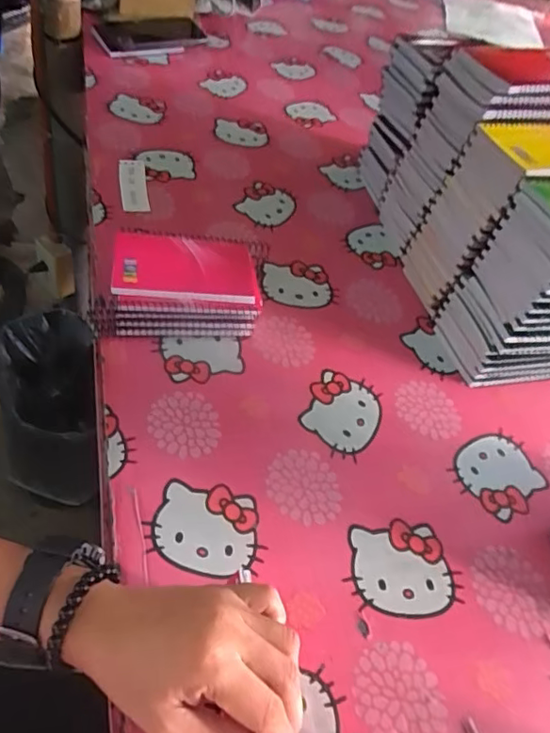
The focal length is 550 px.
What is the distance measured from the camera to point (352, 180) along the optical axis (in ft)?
2.56

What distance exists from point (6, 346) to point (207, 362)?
766mm

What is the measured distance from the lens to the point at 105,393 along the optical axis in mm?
473

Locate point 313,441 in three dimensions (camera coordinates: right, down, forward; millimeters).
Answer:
(32, 67, 487)

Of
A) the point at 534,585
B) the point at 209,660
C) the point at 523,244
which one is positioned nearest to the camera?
the point at 209,660

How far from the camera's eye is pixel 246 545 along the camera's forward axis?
411 mm

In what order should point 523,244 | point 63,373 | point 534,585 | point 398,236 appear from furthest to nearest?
point 63,373 → point 398,236 → point 523,244 → point 534,585

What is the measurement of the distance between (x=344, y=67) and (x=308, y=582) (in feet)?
3.10

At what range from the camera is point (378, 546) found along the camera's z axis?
435mm

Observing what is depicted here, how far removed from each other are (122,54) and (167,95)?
12.2 centimetres

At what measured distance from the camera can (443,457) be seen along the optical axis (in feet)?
1.66

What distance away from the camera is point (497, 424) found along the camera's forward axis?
1.785 feet

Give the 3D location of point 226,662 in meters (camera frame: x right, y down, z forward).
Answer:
(-0.023, 0.139, 0.249)

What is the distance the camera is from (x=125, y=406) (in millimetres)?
467

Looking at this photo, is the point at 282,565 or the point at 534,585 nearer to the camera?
the point at 282,565

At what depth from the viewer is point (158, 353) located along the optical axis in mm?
513

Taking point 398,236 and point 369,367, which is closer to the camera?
point 369,367

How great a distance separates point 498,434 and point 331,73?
75.4 centimetres

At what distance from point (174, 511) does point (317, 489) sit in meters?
0.12

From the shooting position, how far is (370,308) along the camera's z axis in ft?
2.02

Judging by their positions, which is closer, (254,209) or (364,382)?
(364,382)

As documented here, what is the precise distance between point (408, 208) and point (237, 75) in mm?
417

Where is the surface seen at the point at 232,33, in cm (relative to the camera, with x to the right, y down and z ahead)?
(-8.5, -61.8, 105.0)
